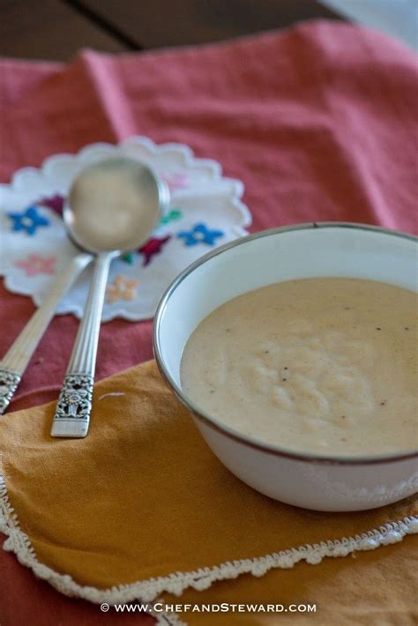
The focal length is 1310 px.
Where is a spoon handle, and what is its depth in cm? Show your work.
Pixel: (83, 362)
Edges: (67, 436), (104, 253)
Size in the image = sqrt((104 - 67)**2 + (436 - 253)**2) = 187 px
True size ~ 8.3 cm
Distance = focal length * true size / size in the image = 1310 * 8.3 / 187 = 58.1 cm
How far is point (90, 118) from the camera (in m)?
0.764
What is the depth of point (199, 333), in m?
0.569
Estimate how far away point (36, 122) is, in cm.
76.2
